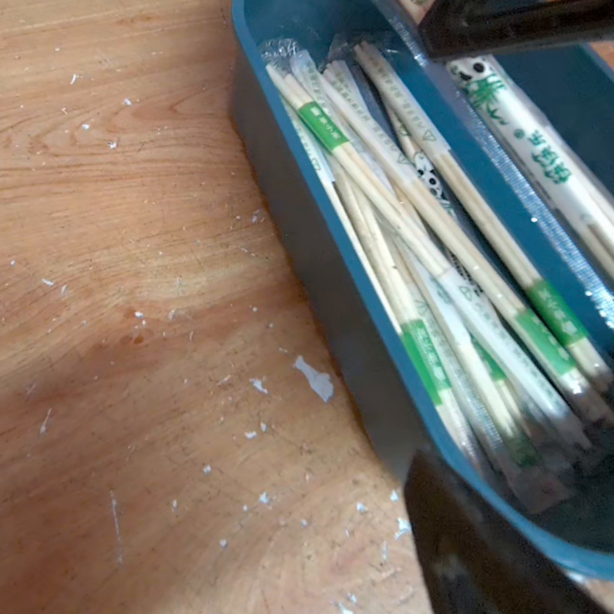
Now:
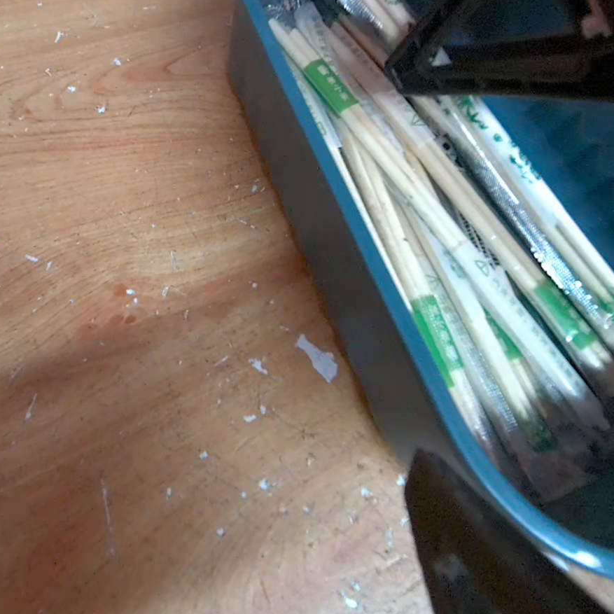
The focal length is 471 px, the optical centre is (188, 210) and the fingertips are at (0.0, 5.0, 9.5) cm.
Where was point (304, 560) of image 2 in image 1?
[303, 571]
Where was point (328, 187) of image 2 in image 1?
[322, 218]
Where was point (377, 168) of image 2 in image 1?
[367, 201]
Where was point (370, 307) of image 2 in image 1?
[361, 328]
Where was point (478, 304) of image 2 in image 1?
[463, 328]
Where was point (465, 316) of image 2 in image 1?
[451, 339]
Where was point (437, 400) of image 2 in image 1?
[425, 417]
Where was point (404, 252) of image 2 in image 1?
[393, 279]
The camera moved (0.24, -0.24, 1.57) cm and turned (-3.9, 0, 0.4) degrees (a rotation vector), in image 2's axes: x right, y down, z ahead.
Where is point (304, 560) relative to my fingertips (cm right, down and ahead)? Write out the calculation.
In image 1: (303, 571)
Lens distortion: small
Corrected for the turn = (303, 571) rotated by (3.9, 0, -0.4) degrees = (300, 522)
Shift in y = 522 − 560 = -38 px
Pixels from centre = 522 − 210 = 312 px
Depth = (focal length × move down − pixels from centre × move ahead) ÷ shift = (471 × (-0.24) − 312 × 1.57) ÷ (-38) = (-113.04 − 489.84) ÷ (-38) = -602.88 ÷ (-38) = 15.9 cm
Right of the camera ≈ 3.9 cm
Down from the camera ≈ 11.1 cm
Offset = (right, down, depth) − fingertips = (3.9, 11.1, 15.9) − (0.0, 5.0, 9.5) = (3.9, 6.1, 6.4) cm
Between the fingers? no
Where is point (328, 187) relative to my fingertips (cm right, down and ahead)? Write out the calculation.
In image 1: (322, 218)
Lens distortion: small
Corrected for the turn = (322, 218) rotated by (3.9, 0, -0.4) degrees = (322, 185)
Shift in x = 322 − 328 = -6 px, too small to triangulate
Estimated depth ≈ 15.1 cm
Right of the camera = (x − centre x) × depth ÷ focal length = (328 − 188) × 15.1 ÷ 471 = 4.5 cm
Down from the camera = (y − centre y) × depth ÷ focal length = (187 − 210) × 15.1 ÷ 471 = -0.7 cm
Offset = (right, down, depth) − fingertips = (4.5, -0.7, 15.1) − (0.0, 5.0, 9.5) = (4.5, -5.7, 5.6) cm
Between the fingers? no
